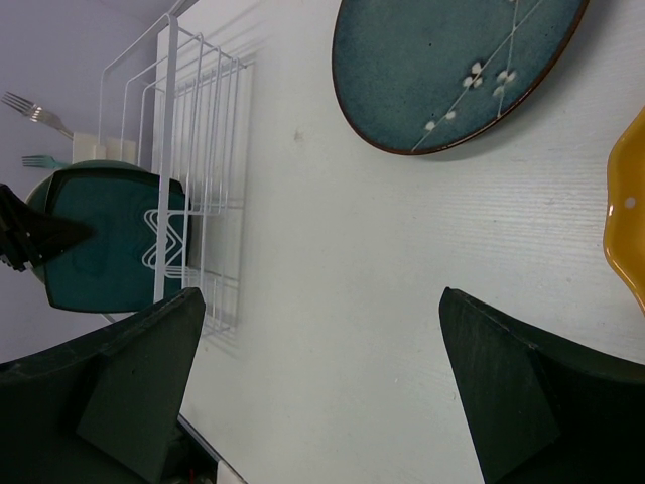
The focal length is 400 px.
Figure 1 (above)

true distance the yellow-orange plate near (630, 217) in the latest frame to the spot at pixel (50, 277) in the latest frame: 59.7 cm
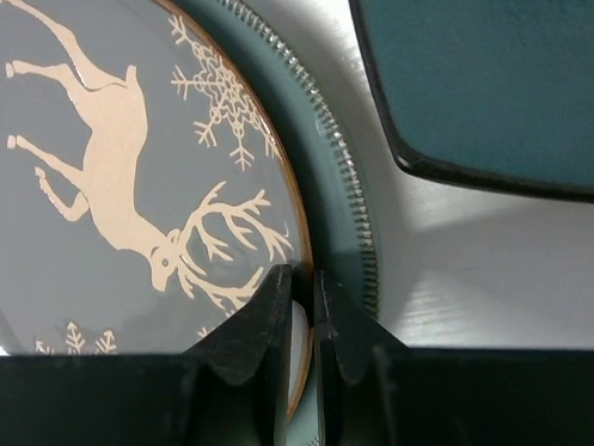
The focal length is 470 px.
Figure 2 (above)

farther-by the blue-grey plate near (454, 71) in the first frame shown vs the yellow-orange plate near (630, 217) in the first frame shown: 8.6 cm
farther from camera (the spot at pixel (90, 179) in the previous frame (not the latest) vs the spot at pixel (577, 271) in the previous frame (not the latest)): The spot at pixel (90, 179) in the previous frame (not the latest)
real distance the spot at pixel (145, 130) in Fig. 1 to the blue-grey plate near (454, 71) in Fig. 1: 67.9 cm
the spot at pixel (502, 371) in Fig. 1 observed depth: 9.5 cm
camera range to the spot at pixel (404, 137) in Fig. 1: 30.8 cm
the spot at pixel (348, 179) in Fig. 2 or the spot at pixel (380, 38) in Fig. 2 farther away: The spot at pixel (348, 179) in Fig. 2
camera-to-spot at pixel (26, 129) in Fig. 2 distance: 19.1 cm
